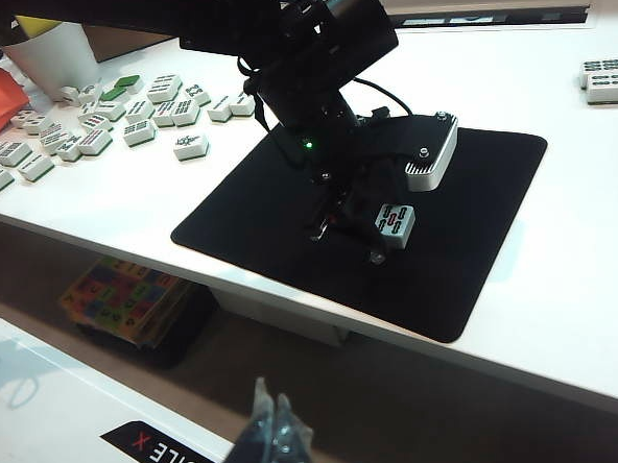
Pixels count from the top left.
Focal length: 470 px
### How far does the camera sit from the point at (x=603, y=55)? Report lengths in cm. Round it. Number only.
62

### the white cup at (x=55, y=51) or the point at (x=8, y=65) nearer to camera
white cup at (x=55, y=51)

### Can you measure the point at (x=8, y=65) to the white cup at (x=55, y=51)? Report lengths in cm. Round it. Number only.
32

